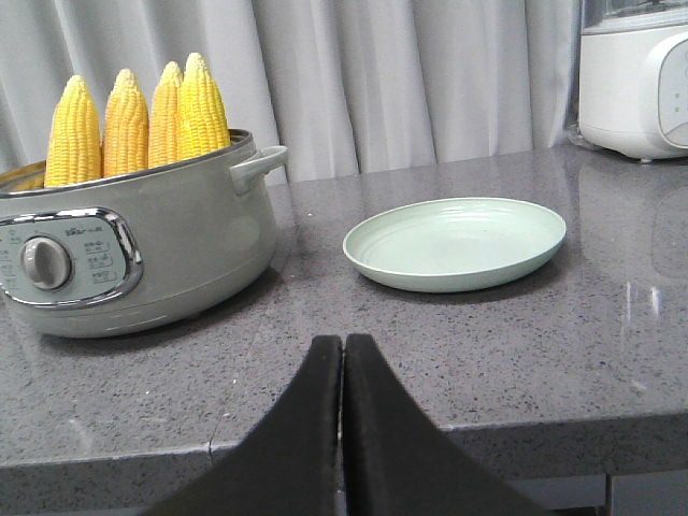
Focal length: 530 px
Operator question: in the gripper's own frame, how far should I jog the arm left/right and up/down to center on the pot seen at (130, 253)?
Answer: 15.5 centimeters left, 7.9 centimeters down
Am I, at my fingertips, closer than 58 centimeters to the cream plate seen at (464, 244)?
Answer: yes
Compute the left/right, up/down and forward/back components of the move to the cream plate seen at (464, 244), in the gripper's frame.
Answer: 12.0 centimeters right, 11.7 centimeters down, 37.4 centimeters forward
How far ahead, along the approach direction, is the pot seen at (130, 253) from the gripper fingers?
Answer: 26.5 centimeters
